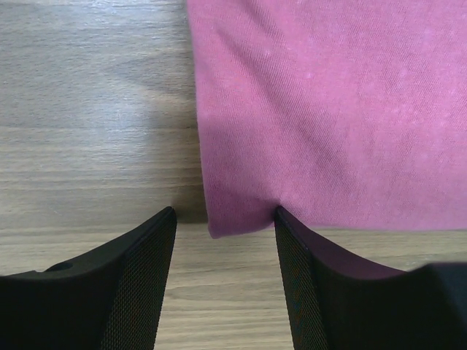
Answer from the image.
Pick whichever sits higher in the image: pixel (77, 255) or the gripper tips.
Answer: the gripper tips
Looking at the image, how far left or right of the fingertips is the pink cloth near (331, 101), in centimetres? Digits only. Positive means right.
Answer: 4.6
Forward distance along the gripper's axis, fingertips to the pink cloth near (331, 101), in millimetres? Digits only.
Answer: 19
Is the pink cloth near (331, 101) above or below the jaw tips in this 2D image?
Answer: above
